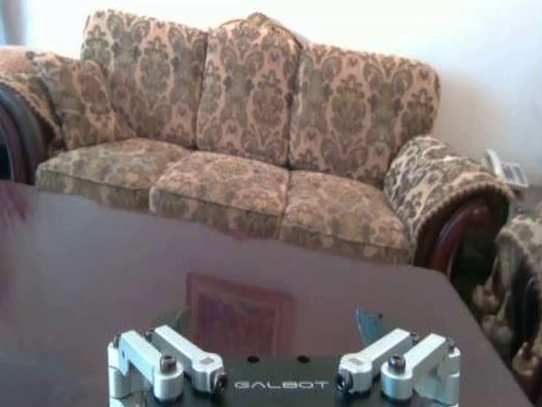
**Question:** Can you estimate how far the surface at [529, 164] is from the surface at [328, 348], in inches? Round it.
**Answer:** Roughly 85 inches.

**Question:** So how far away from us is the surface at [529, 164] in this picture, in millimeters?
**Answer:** Roughly 2190 millimeters.

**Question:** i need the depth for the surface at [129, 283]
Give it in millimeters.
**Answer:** Roughly 742 millimeters.

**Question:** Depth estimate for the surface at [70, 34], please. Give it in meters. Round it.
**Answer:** Roughly 2.28 meters.

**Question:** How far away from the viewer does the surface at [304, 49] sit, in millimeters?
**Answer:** Roughly 1932 millimeters.

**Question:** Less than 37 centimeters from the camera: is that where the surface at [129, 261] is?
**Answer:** No.

